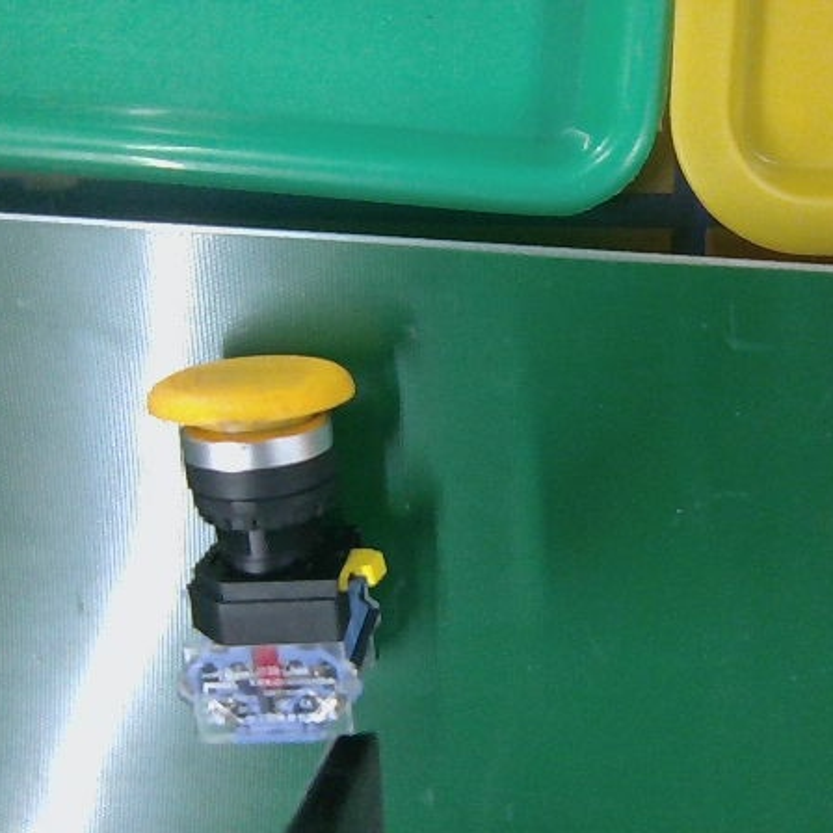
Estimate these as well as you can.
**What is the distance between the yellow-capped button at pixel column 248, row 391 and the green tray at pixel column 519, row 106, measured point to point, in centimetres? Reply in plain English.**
The green tray at pixel column 519, row 106 lies at a distance from the yellow-capped button at pixel column 248, row 391 of about 12 cm.

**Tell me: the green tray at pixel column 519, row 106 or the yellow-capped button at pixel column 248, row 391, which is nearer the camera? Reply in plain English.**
Comparing the green tray at pixel column 519, row 106 with the yellow-capped button at pixel column 248, row 391, the nearer to the camera is the yellow-capped button.

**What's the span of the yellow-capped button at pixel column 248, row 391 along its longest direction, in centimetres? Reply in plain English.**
The longest side of the yellow-capped button at pixel column 248, row 391 is approximately 4 cm.

